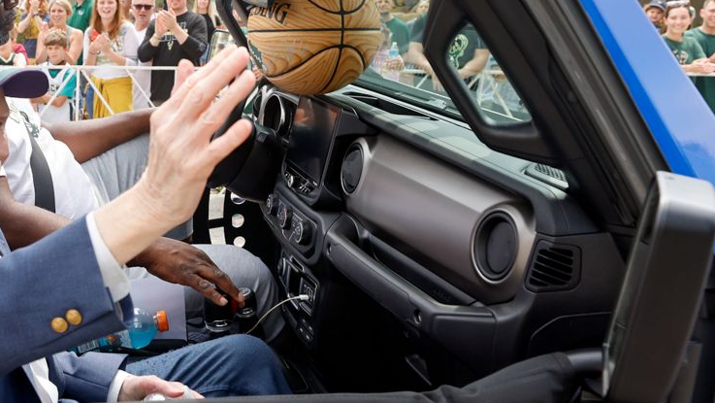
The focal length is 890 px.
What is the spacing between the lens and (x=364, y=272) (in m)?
2.14

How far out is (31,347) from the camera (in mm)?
1262

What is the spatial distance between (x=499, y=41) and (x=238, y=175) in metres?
1.50

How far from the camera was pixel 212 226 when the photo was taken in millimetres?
3378

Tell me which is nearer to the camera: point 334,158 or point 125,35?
point 334,158

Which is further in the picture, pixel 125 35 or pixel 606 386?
pixel 125 35

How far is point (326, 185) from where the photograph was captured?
8.15ft

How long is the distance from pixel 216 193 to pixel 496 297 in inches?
109

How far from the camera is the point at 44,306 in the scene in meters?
1.25

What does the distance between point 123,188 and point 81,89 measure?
179 inches

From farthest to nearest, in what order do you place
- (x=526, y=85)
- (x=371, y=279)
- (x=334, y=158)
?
(x=334, y=158), (x=371, y=279), (x=526, y=85)

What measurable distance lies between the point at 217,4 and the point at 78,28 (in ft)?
20.4

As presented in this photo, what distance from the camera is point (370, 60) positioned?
7.94 ft

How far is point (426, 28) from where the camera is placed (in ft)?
5.77

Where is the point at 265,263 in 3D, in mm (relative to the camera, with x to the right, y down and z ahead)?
(-333, 224, 3205)

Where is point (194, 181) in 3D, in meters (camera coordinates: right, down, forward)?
(-0.22, -0.03, 1.21)

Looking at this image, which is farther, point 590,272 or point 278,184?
point 278,184

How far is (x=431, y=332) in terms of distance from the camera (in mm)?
1831

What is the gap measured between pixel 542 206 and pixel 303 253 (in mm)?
1003

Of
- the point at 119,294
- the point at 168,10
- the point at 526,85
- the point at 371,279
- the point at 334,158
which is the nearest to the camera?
the point at 119,294

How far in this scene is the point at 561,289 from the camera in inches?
63.8

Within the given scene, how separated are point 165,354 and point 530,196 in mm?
1111

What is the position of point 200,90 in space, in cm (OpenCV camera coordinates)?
(-21, -15, 120)
